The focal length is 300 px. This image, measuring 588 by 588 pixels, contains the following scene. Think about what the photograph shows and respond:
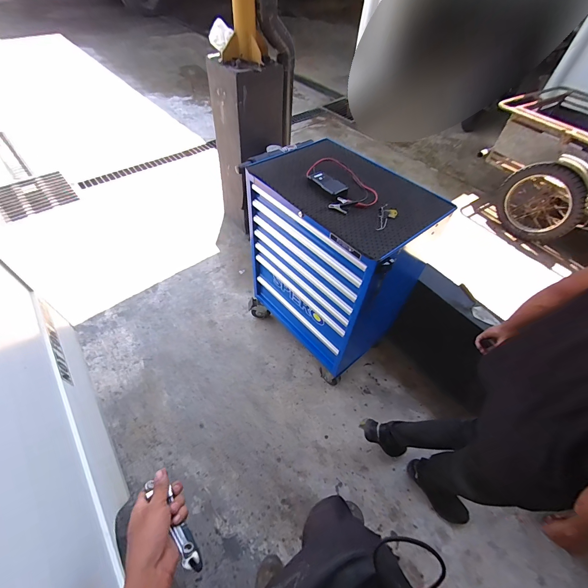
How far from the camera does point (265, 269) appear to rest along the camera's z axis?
5.296 feet

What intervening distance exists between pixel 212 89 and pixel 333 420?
2140 millimetres

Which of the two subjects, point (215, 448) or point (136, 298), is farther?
point (136, 298)

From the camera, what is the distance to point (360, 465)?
1.503 meters

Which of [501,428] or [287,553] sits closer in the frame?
[501,428]

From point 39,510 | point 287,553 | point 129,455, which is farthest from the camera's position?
point 129,455

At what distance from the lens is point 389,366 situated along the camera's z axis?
1.839 m

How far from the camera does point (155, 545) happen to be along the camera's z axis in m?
0.400

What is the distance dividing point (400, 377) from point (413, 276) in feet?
2.057

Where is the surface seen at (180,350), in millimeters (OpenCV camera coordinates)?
(-672, 334, 1796)

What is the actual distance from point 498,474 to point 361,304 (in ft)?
2.027

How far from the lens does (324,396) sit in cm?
168.2

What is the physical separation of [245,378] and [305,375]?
1.119 feet

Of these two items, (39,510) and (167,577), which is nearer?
(167,577)

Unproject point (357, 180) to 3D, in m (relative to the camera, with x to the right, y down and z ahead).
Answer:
(0.253, -0.452, 1.208)

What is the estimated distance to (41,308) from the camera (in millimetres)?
1039

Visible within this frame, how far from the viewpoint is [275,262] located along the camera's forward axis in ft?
4.780

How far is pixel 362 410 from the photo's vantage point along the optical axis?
5.480 feet

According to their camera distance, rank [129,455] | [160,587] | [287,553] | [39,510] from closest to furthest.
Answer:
1. [160,587]
2. [39,510]
3. [287,553]
4. [129,455]

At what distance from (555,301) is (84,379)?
55.98 inches

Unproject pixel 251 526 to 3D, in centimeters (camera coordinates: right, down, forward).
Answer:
(-18.1, 100.1, 130.6)

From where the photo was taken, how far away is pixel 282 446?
1.500 meters

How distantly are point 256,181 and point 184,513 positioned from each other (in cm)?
108.8
